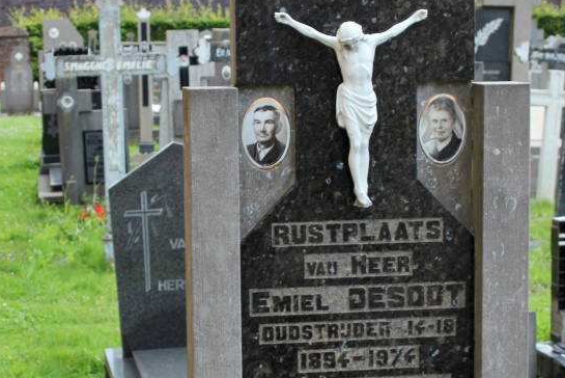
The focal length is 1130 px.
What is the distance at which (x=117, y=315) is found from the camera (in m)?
8.37

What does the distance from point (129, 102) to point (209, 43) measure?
155 inches

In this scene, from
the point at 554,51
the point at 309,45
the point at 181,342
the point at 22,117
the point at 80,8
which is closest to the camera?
the point at 309,45

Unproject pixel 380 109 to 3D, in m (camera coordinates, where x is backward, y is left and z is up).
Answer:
(-3.94, -0.34, 0.28)

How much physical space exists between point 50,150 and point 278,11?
456 inches

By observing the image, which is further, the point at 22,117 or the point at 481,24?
the point at 22,117

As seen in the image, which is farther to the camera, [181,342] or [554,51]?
[554,51]

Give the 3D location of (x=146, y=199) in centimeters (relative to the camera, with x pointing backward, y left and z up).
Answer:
(-680, 82, -7)

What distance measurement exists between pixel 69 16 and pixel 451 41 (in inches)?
1201

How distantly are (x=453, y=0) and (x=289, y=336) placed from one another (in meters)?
1.31

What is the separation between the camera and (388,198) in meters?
3.94

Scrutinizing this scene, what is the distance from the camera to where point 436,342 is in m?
3.99

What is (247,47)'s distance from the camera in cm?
382

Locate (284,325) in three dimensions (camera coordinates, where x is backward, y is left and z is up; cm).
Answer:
(-390, -1, -47)

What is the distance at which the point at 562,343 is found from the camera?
7.13 metres

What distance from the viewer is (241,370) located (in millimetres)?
3843

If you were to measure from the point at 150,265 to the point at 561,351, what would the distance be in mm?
2600

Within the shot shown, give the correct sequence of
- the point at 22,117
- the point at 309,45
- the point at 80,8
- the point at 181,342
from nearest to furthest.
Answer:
the point at 309,45 < the point at 181,342 < the point at 22,117 < the point at 80,8

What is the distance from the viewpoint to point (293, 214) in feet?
12.8

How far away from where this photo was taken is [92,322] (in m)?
8.09

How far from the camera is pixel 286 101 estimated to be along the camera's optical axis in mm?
3892

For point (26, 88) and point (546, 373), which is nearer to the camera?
point (546, 373)

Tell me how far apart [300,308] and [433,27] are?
1087 millimetres
